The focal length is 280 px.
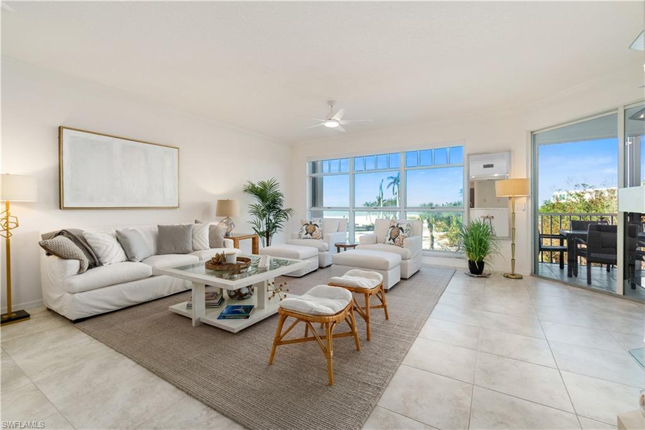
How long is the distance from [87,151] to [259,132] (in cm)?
311

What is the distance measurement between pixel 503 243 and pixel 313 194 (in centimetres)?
415

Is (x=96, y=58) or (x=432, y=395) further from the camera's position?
(x=96, y=58)

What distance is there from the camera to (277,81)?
3.55 metres

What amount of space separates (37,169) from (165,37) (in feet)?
7.19

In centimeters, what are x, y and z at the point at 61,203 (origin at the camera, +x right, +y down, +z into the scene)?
(-310, -14, 335)

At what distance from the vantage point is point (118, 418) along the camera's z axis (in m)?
1.51

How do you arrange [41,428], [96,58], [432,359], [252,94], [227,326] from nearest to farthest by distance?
[41,428]
[432,359]
[227,326]
[96,58]
[252,94]

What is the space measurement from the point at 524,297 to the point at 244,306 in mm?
3332

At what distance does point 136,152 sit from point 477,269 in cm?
551

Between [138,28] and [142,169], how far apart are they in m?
2.17

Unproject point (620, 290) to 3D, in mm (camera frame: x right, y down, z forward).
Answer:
(3658, 923, 3459)

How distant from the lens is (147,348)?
2.22 meters

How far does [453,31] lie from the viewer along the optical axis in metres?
2.56

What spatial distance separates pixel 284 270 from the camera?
2.85 metres

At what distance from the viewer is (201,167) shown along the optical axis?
5043 millimetres

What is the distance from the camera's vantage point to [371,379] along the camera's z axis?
183 centimetres

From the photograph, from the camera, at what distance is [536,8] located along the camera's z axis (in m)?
2.27

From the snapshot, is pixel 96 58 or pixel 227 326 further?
pixel 96 58

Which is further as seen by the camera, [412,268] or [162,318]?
[412,268]

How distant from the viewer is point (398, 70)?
3.29 m

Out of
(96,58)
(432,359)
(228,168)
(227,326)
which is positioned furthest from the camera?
(228,168)

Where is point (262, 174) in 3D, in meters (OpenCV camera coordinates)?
(-1.34, -0.90, 6.33)
